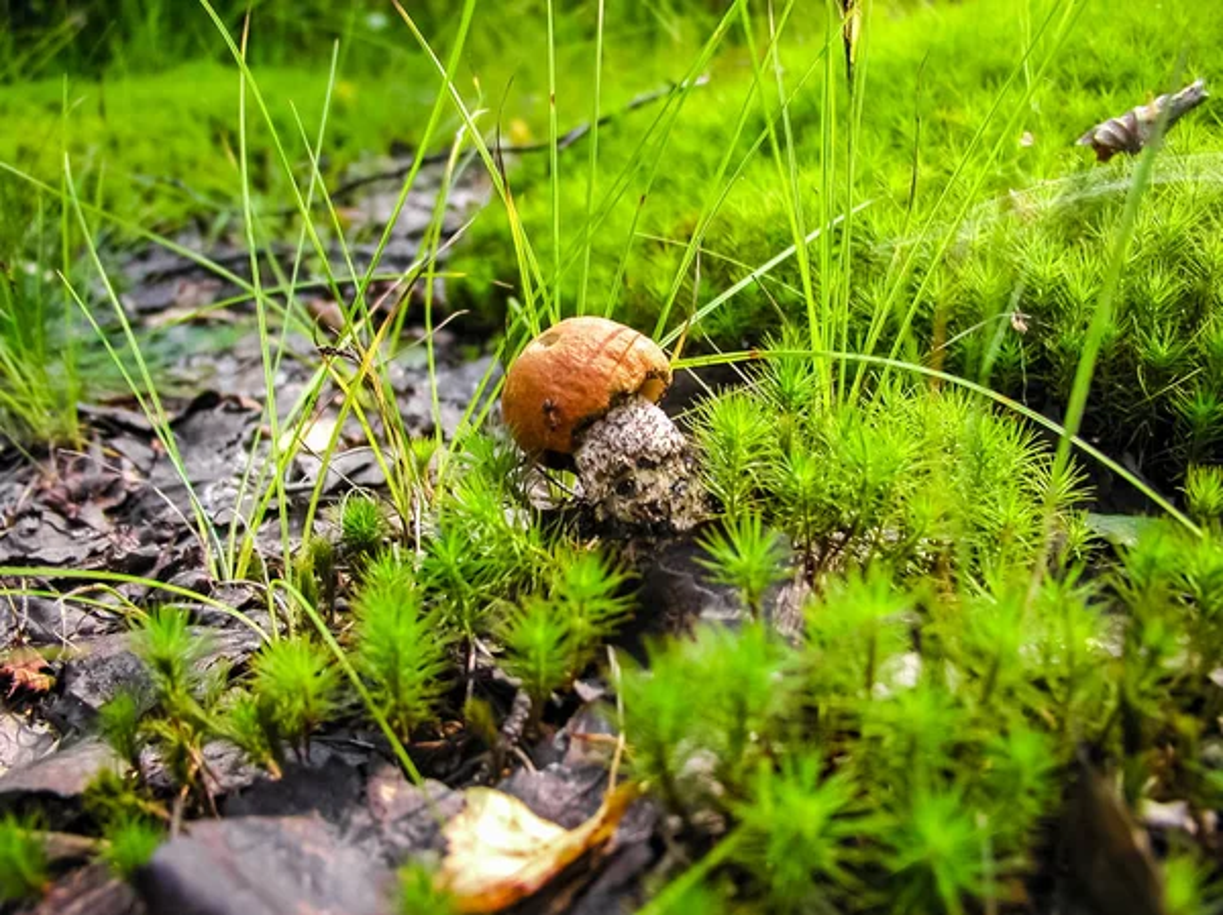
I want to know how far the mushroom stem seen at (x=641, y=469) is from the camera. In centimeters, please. about 45.6 centimeters
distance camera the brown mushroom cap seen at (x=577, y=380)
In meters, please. about 0.453 meters
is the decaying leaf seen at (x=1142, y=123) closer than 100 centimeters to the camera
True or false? true
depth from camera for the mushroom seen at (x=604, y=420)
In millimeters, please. about 464 millimeters
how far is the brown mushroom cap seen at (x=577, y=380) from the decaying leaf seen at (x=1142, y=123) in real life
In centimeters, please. about 28.5 centimeters
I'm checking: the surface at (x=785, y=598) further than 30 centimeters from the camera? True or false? true
